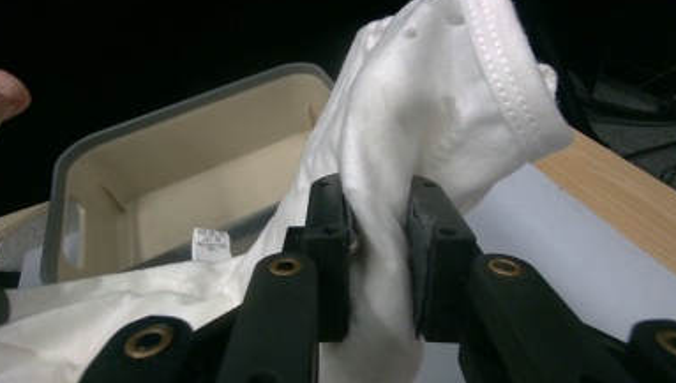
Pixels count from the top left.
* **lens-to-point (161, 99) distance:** 1063 millimeters
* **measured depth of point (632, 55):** 1180 millimeters
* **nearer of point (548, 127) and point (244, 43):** point (548, 127)
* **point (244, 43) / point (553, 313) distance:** 1091 millimeters
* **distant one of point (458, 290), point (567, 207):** point (567, 207)
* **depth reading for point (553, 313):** 58 millimeters
